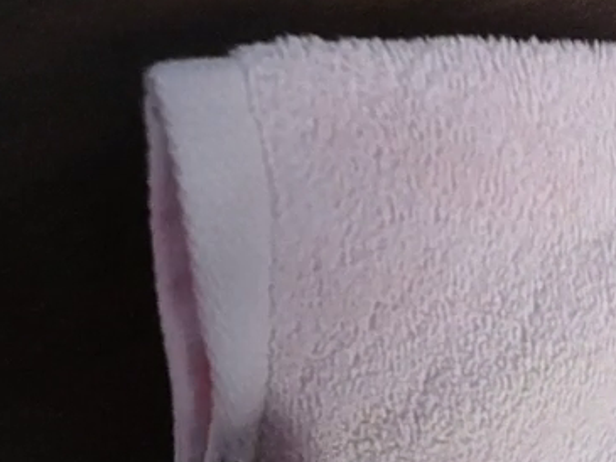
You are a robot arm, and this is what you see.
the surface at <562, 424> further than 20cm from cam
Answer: no
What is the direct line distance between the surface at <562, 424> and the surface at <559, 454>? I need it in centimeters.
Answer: Somewhere around 0.8cm.
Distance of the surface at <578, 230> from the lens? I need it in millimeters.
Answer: Depth: 128mm.
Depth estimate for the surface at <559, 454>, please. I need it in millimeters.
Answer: Approximately 125mm.
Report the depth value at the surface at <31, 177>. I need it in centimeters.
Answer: About 11.2cm.
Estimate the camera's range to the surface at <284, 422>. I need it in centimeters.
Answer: Close to 11.5cm.
